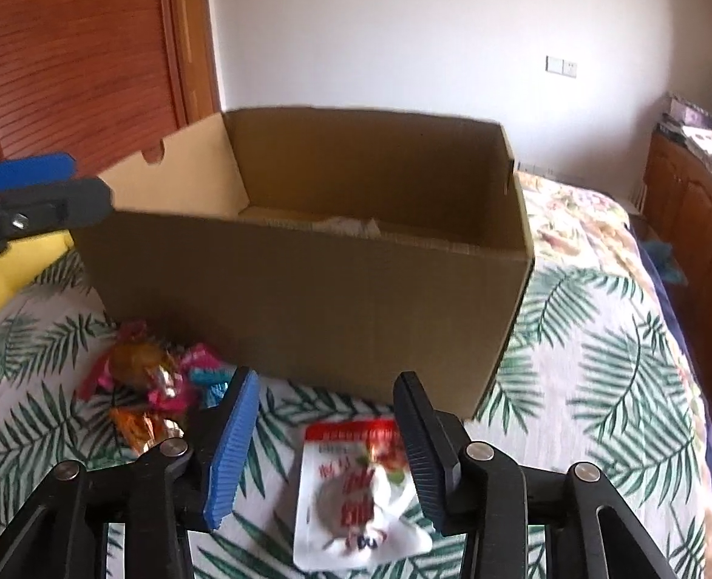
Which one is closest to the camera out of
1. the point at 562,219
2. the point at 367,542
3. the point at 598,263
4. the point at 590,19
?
the point at 367,542

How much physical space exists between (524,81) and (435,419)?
1956 mm

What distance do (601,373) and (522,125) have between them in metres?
1.82

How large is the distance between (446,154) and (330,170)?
12.2cm

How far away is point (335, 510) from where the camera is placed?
0.16 meters

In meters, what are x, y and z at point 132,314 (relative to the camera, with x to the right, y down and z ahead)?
(-0.174, 0.021, 0.254)

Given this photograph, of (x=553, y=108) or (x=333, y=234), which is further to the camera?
(x=553, y=108)

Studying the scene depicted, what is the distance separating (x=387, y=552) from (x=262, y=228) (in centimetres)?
16.1

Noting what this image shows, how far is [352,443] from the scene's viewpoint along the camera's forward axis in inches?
7.51

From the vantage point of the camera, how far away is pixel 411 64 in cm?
163.3

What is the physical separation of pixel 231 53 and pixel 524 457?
2348mm

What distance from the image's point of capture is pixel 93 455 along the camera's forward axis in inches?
7.08

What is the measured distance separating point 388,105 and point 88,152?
1501 mm

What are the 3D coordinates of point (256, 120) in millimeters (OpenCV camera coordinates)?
(-106, -183, 366)

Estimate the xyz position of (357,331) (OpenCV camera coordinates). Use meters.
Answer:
(0.001, 0.021, 0.185)

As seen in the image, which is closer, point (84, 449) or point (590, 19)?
point (84, 449)

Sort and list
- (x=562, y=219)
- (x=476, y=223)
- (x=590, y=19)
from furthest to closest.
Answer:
(x=590, y=19) → (x=562, y=219) → (x=476, y=223)

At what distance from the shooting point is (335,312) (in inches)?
7.11

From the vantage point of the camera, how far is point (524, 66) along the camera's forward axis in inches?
57.60

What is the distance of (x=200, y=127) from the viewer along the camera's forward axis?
33.8cm

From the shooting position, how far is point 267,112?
0.36m

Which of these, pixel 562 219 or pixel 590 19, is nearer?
pixel 562 219

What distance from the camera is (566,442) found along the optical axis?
19.3cm
